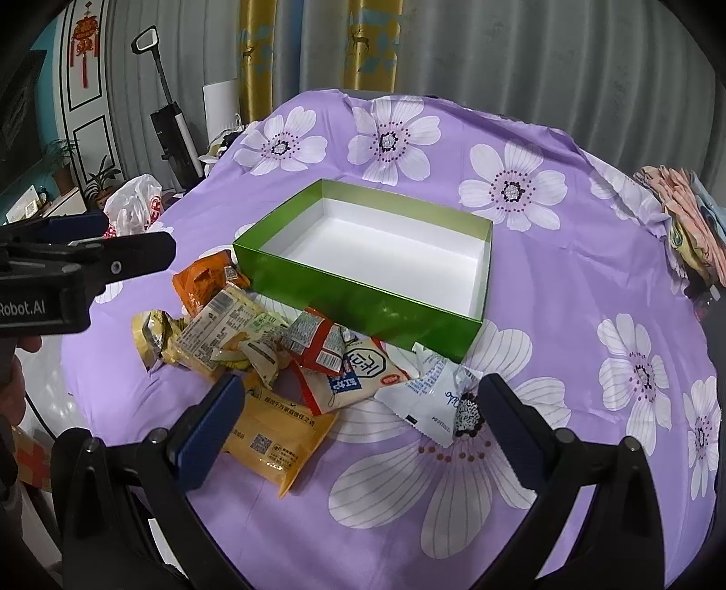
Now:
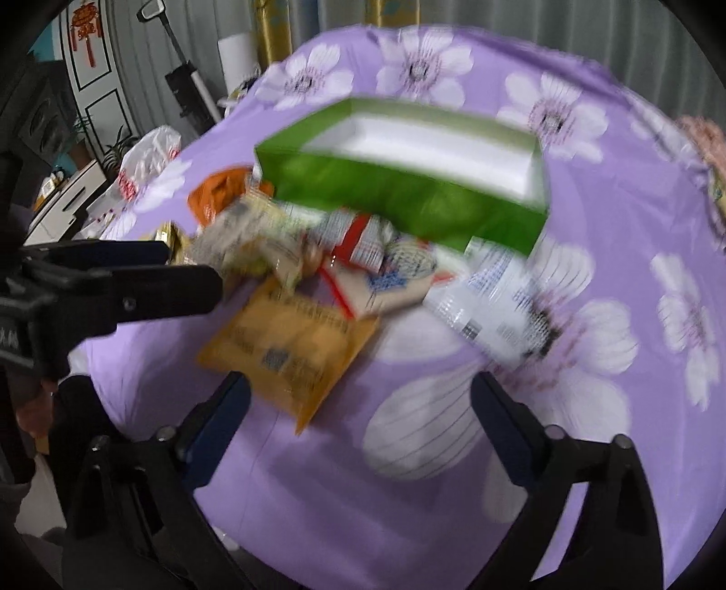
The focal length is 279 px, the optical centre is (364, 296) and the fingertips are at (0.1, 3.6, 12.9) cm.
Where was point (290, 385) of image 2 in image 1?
[273, 463]
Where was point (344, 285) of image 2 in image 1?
[310, 383]
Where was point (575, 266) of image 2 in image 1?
[514, 349]
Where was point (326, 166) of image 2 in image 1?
[295, 269]
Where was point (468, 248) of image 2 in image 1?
[414, 347]
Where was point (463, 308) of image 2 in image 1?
[405, 403]
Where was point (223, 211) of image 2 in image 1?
[207, 304]
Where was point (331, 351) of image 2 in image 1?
[302, 438]
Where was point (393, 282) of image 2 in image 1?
[350, 380]
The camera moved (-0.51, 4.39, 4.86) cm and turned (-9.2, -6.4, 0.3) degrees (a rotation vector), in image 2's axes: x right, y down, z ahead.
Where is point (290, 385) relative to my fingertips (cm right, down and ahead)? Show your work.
Same point in image 1: (273, 463)
Lens distortion: too large to triangulate
Estimated depth ≈ 13.9 cm
Right of the camera ≈ -3.9 cm
Down from the camera ≈ 4.7 cm
From the fingertips = (right, down, depth) - fingertips = (-3.9, 4.7, 13.9) - (0.1, 3.6, 12.9) = (-4.0, 1.1, 1.0) cm
Would the fingertips close on that exact spot? maybe
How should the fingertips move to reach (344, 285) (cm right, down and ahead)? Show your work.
Same point in image 1: (310, 383)
Lens distortion: too large to triangulate
Estimated depth ≈ 19.5 cm
Right of the camera = (x - centre x) × depth / focal length = (344 - 364) × 19.5 / 279 = -1.4 cm
Down from the camera = (y - centre y) × depth / focal length = (285 - 296) × 19.5 / 279 = -0.8 cm
From the fingertips = (right, down, depth) - fingertips = (-1.4, -0.8, 19.5) - (0.1, 3.6, 12.9) = (-1.5, -4.4, 6.6) cm
Would the fingertips close on that exact spot? no
